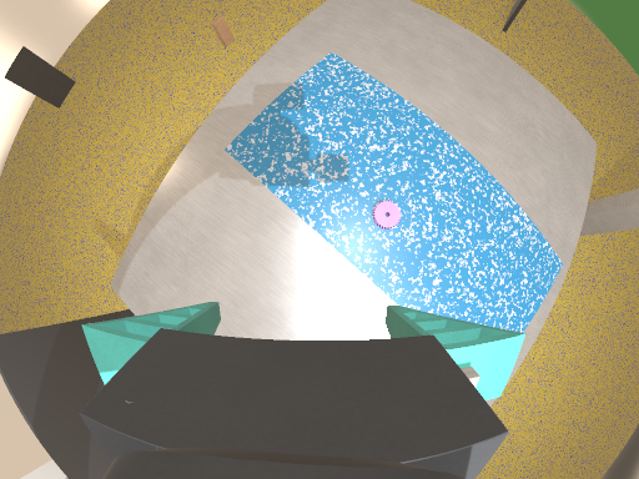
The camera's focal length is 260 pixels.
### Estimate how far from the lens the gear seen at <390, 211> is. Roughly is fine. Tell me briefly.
The depth of the gear seen at <390, 211> is 369 millimeters.

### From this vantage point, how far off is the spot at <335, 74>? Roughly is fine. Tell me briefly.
The depth at the spot at <335, 74> is 406 millimeters.

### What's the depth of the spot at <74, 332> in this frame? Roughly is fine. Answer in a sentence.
From where the picture was taken, the spot at <74, 332> is about 325 millimeters away.

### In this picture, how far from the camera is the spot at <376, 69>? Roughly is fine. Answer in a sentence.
The distance from the camera to the spot at <376, 69> is 402 millimeters.

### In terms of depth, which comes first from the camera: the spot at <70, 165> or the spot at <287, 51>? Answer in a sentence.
Between the spot at <70, 165> and the spot at <287, 51>, the one more in the foreground is the spot at <287, 51>.

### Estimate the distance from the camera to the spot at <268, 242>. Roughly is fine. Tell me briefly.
The spot at <268, 242> is at a depth of 392 millimeters.

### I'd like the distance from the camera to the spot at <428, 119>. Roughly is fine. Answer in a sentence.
In camera coordinates, the spot at <428, 119> has a depth of 388 millimeters.

